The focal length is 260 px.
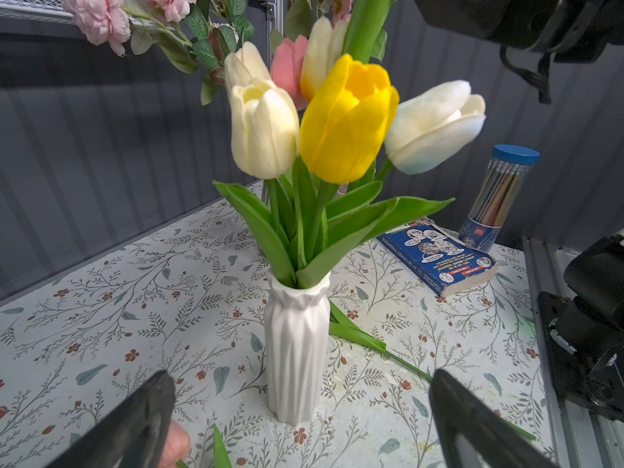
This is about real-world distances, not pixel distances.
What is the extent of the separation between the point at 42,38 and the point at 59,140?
0.134 metres

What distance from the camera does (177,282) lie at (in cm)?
44.1

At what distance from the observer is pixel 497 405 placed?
1.060ft

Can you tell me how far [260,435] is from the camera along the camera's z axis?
275mm

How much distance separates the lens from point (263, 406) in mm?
298

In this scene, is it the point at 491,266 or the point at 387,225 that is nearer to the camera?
the point at 387,225

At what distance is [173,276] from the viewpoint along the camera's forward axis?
0.455 meters

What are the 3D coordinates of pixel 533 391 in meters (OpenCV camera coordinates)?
(0.273, 0.183, 0.340)

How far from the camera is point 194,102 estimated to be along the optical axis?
598 millimetres

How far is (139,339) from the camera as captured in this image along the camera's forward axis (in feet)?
1.151

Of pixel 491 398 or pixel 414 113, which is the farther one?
pixel 491 398

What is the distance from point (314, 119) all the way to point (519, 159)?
503 mm

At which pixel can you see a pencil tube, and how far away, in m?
[500, 195], 0.496 m

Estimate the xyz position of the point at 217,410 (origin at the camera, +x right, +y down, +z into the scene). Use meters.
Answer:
(-0.107, 0.185, 0.290)

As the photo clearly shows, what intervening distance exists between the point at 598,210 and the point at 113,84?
96.8cm

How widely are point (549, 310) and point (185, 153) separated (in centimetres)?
76.7

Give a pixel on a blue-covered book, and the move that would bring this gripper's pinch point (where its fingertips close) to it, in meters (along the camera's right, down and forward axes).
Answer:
(440, 259), offset (0.244, -0.006, 0.412)

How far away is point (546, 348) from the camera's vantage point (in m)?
0.395

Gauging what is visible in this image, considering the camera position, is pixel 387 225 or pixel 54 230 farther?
pixel 54 230
